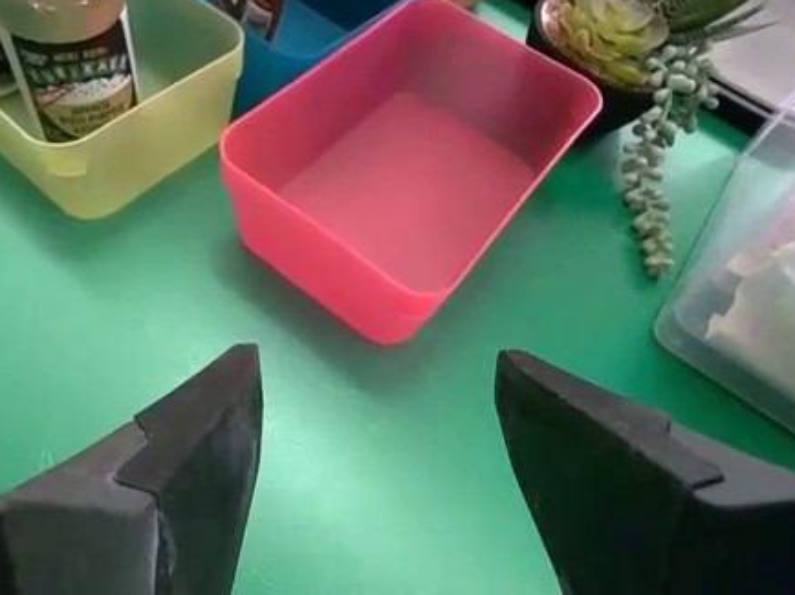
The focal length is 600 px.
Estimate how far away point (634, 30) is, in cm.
34.5
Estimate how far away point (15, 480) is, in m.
0.244
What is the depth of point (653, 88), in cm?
35.5
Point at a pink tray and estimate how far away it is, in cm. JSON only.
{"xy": [403, 193], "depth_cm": 35.1}
